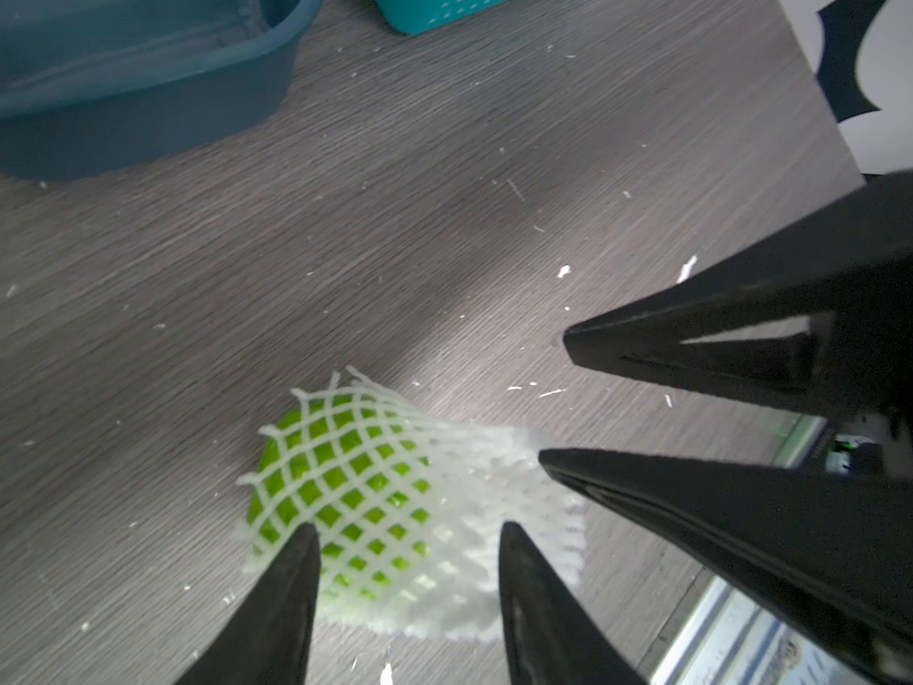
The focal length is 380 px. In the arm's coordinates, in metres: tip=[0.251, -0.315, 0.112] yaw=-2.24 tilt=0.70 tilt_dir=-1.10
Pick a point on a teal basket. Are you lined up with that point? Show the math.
Teal basket: pixel (416, 22)
Where the gripper would land if lowered vertically: (335, 473)
Error right in the picture ≈ 0.034 m
Error up in the picture ≈ 0.221 m
Picture right, in the arm's axes = (cos(yaw), sin(yaw)) = (cos(-2.24), sin(-2.24)) = (-0.620, -0.784)
Picture up, in the arm's axes = (-sin(yaw), cos(yaw)) = (0.784, -0.620)
Move = error right * picture right + error up * picture up = 0.034 * (-0.620, -0.784) + 0.221 * (0.784, -0.620) = (0.152, -0.164) m
New position = tip + move = (0.251, -0.315) + (0.152, -0.164) = (0.403, -0.479) m
Length of the move = sqrt(0.152^2 + (-0.164)^2) = 0.224 m
Lined up (within 0.02 m)? 0.224 >= 0.02, so no
